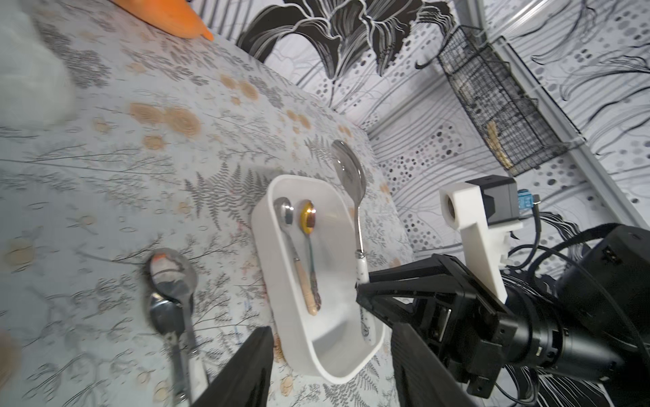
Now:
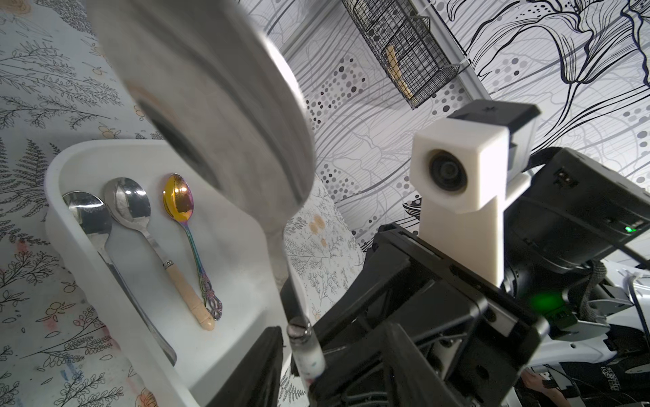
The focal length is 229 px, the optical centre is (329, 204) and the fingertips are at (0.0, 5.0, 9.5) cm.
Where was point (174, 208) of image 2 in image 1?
[305, 223]
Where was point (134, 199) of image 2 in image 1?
[288, 212]
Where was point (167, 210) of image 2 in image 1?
[301, 223]
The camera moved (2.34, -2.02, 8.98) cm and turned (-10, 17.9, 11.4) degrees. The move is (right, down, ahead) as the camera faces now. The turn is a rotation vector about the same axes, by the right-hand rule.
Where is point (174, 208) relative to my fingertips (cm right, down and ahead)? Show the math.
Match in image 1: (305, 223)
Lens distortion: small
Corrected for the turn = (305, 223) rotated by (10, -17.9, -11.4) degrees = (229, 195)
Shift in x = 229 − 174 = 55 px
Pixels from centre = 229 − 329 = -100 px
Depth = (focal length × move right − pixels from centre × move ahead) / shift = (229 × 2.34 − (-100) × 8.98) / 55 = (535.86 − (-898)) / 55 = 1433.86 / 55 = 26.1 cm
Right of the camera = (x − centre x) × depth / focal length = (174 − 329) × 26.1 / 229 = -17.7 cm
Down from the camera = (y − centre y) × depth / focal length = (208 − 204) × 26.1 / 229 = 0.5 cm
From the fingertips = (right, down, depth) − fingertips = (-17.7, 0.5, 26.1) − (0.0, 5.0, 9.5) = (-17.7, -4.5, 16.6) cm
Is that point where the fingertips would close? no
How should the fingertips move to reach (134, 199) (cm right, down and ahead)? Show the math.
Match in image 1: (288, 212)
Lens distortion: small
Corrected for the turn = (288, 212) rotated by (10, -17.9, -11.4) degrees = (205, 187)
Shift in x = 205 − 134 = 71 px
Pixels from centre = 205 − 329 = -124 px
Depth = (focal length × move right − pixels from centre × move ahead) / shift = (229 × 2.34 − (-124) × 8.98) / 71 = (535.86 − (-1113.52)) / 71 = 1649.38 / 71 = 23.2 cm
Right of the camera = (x − centre x) × depth / focal length = (134 − 329) × 23.2 / 229 = -19.8 cm
Down from the camera = (y − centre y) × depth / focal length = (199 − 204) × 23.2 / 229 = -0.5 cm
From the fingertips = (right, down, depth) − fingertips = (-19.8, -0.5, 23.2) − (0.0, 5.0, 9.5) = (-19.8, -5.5, 13.7) cm
Is that point where the fingertips would close? no
